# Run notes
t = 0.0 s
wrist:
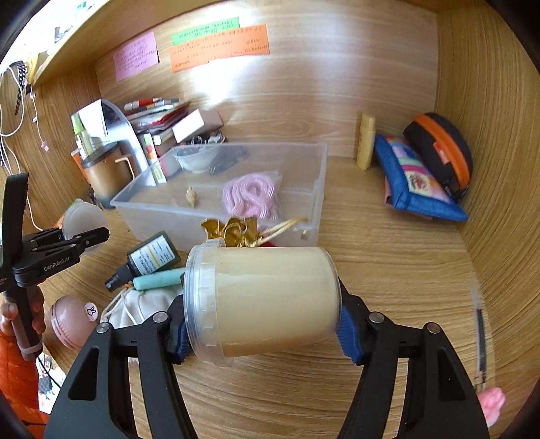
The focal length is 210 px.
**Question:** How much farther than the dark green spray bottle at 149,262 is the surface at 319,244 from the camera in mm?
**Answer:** 50 mm

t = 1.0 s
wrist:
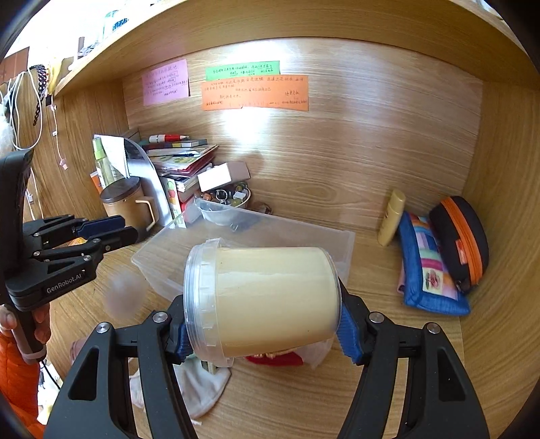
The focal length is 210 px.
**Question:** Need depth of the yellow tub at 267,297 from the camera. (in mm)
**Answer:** 81 mm

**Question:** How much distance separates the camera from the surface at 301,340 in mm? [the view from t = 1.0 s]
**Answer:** 82 mm

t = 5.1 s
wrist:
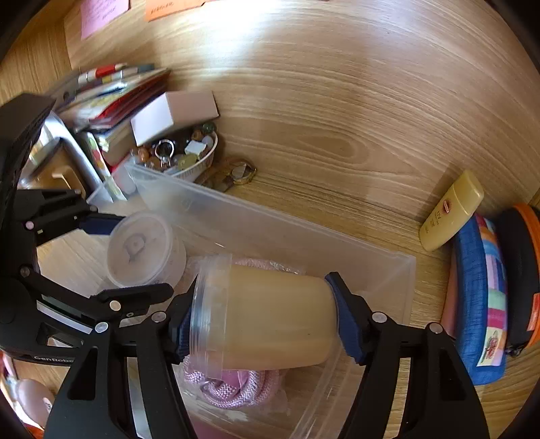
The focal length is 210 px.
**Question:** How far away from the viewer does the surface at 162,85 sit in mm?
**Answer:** 192 mm

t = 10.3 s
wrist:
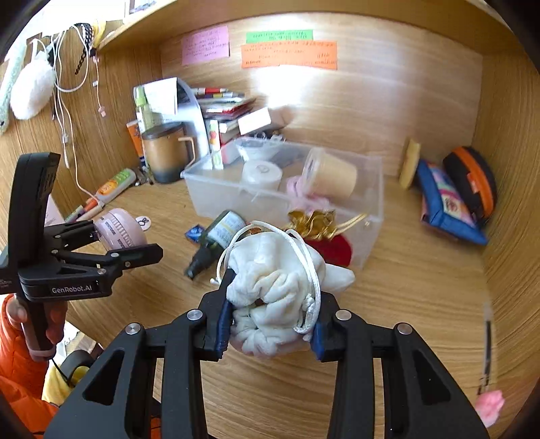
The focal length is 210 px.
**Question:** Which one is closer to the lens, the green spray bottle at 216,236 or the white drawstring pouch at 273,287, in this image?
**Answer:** the white drawstring pouch

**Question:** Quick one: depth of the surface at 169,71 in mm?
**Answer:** 414 mm

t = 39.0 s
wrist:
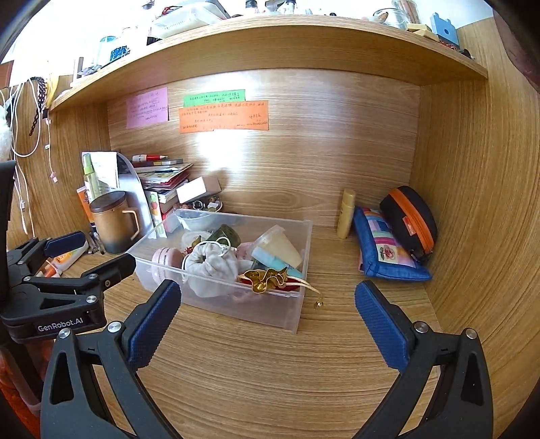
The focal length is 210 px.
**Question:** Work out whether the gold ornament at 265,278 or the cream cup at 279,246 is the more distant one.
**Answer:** the cream cup

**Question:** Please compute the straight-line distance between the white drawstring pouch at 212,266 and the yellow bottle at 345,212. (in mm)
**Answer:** 283 mm

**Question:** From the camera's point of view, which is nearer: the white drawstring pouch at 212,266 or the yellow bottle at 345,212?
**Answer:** the white drawstring pouch

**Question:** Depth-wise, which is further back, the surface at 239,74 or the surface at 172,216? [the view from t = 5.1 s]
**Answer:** the surface at 172,216

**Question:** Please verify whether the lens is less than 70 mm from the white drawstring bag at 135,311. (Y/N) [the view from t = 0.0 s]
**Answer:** N

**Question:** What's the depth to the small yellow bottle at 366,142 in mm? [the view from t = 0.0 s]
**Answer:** 305 mm

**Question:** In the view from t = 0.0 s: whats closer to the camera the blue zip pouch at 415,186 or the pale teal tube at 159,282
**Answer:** the pale teal tube

